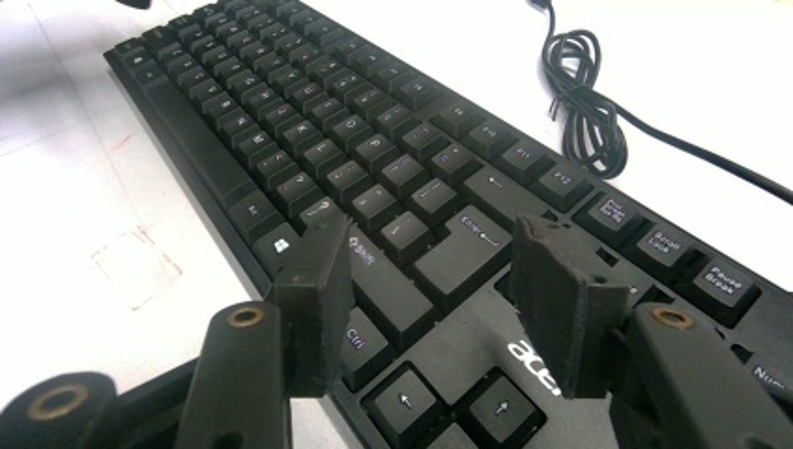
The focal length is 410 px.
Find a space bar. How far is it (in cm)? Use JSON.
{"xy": [227, 180], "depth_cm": 17.7}
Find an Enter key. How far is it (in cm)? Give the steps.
Location: (470, 257)
Edge pixels: (422, 288), (496, 225)
Size in pixels = √((496 − 422)² + (288 − 225)²) = 97 px
Real size ≈ 3.5 cm
Distance from the camera = focal length × real size / size in pixels = 410 × 3.5 / 97 = 14.8 cm
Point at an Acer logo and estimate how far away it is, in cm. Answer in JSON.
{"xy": [520, 350], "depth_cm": 12.2}
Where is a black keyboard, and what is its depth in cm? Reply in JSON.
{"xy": [307, 128], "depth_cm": 19.0}
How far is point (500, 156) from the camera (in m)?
0.168
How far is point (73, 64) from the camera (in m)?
0.290
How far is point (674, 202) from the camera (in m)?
0.173
